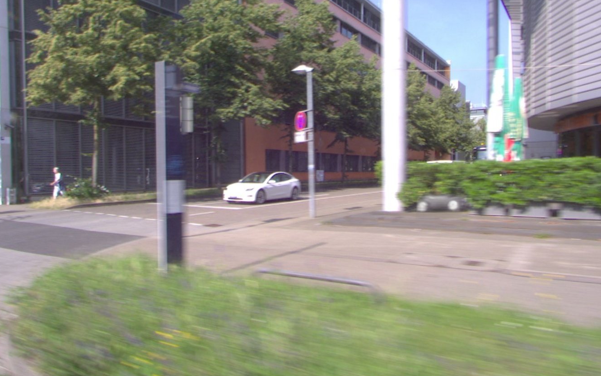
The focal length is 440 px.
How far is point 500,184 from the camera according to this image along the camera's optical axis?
1034 centimetres

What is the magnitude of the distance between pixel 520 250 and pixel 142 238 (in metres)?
7.79

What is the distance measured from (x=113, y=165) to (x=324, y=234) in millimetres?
18166

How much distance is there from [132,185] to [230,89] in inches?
310

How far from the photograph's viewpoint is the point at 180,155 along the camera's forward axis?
5778mm

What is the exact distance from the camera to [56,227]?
40.2 ft

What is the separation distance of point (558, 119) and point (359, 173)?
101ft

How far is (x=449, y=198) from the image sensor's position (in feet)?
36.8

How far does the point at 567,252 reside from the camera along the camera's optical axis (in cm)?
752

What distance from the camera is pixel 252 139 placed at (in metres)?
35.0

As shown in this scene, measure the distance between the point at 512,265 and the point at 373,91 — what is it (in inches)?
1358

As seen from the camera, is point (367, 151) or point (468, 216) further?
point (367, 151)

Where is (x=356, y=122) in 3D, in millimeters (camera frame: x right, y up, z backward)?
(5021, 5700, -40144)

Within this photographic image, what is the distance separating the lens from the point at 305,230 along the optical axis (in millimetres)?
10955

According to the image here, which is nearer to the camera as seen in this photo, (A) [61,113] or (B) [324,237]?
(B) [324,237]

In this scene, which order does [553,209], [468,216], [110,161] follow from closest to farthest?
[468,216]
[553,209]
[110,161]

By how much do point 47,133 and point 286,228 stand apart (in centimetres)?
1586

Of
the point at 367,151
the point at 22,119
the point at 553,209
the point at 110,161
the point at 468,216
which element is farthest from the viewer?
the point at 367,151

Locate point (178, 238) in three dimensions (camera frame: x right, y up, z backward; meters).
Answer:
(-1.60, -0.63, -5.72)

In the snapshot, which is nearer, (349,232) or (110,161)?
(349,232)

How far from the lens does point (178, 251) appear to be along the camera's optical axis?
5.70 meters

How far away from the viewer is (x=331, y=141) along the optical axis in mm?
46317

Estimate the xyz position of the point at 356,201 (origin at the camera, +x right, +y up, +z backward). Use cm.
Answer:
(273, -65, -2199)
